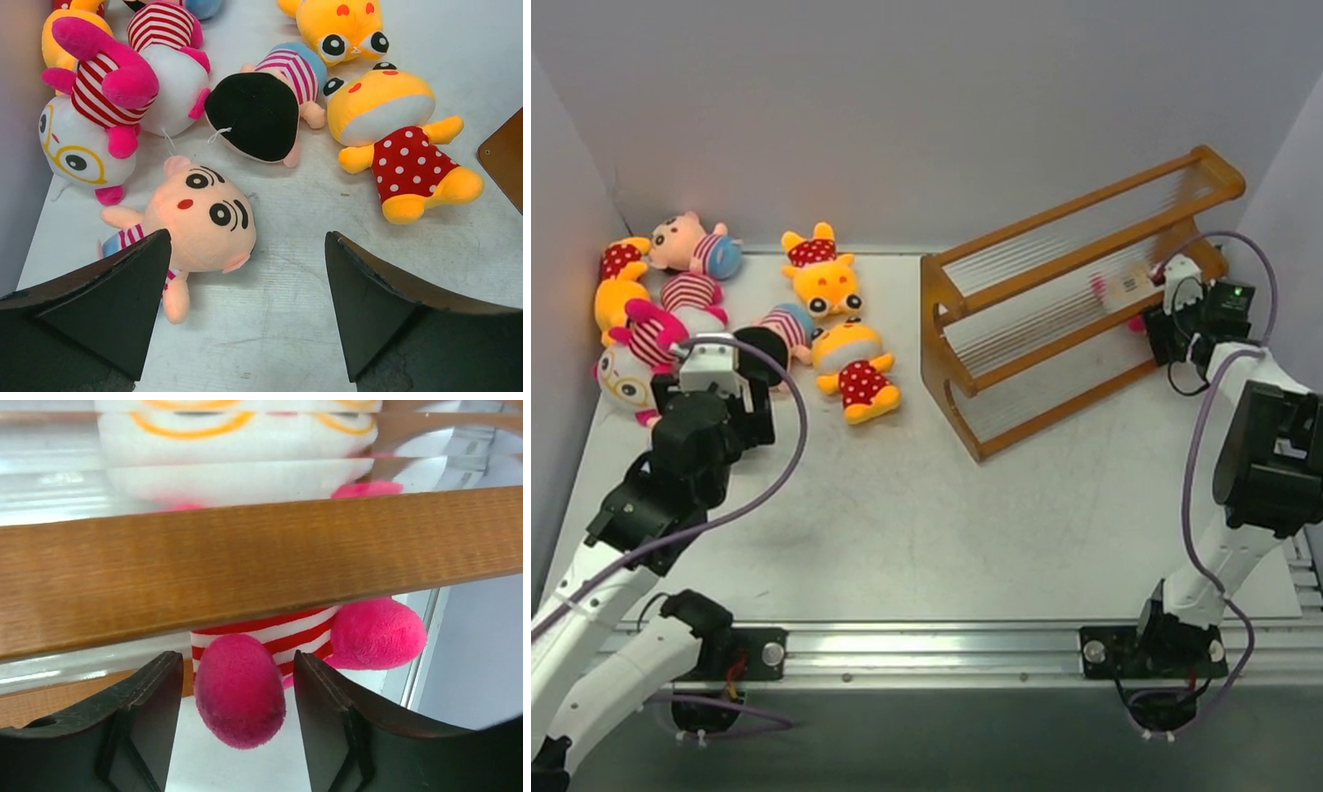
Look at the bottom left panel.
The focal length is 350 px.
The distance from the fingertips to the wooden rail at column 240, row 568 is 0.094 m.
